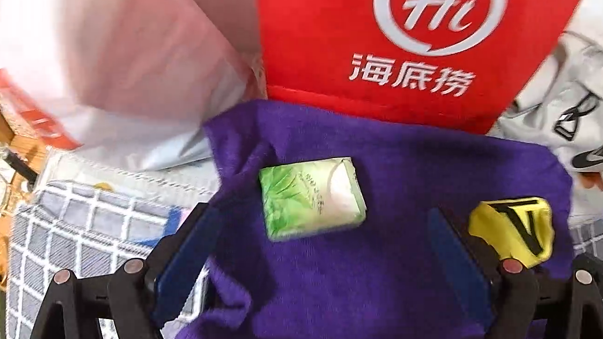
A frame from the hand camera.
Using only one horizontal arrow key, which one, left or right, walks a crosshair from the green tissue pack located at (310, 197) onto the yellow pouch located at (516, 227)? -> Right
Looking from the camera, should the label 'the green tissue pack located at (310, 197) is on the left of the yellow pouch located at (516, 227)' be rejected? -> No
